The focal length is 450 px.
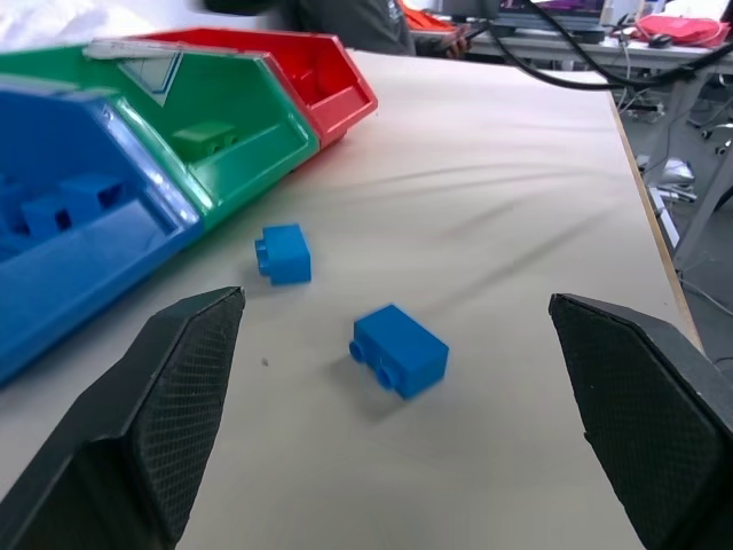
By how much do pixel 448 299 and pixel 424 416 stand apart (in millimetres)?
66

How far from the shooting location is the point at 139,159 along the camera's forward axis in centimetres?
18.7

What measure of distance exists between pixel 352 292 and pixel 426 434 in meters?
0.080

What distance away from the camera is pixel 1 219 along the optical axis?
0.204 meters

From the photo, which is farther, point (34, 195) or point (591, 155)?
point (591, 155)

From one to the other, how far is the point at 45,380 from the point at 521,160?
0.334 meters

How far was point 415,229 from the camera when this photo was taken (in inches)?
10.11

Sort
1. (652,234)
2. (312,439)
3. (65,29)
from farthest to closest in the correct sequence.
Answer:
1. (65,29)
2. (652,234)
3. (312,439)

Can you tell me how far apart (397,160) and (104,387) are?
31.0cm

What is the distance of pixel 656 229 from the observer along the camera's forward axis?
26.6 cm

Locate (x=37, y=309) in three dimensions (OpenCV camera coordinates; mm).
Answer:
(-102, 10, 139)

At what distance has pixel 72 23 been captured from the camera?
573mm

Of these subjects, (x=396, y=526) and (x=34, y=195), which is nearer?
(x=396, y=526)

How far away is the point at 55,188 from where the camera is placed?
0.208 metres

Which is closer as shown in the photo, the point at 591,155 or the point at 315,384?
the point at 315,384

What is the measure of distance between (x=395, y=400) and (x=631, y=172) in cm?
29.6

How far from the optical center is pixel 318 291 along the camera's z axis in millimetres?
207

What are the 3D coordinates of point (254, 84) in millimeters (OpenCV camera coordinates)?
(-71, -124, 287)

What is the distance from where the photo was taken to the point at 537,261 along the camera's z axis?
0.757 ft

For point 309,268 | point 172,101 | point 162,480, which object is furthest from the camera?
point 172,101

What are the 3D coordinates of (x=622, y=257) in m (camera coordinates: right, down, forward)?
(0.137, -0.011, 0.238)

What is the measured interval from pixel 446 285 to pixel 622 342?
0.448ft

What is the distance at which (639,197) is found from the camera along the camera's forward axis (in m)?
0.303
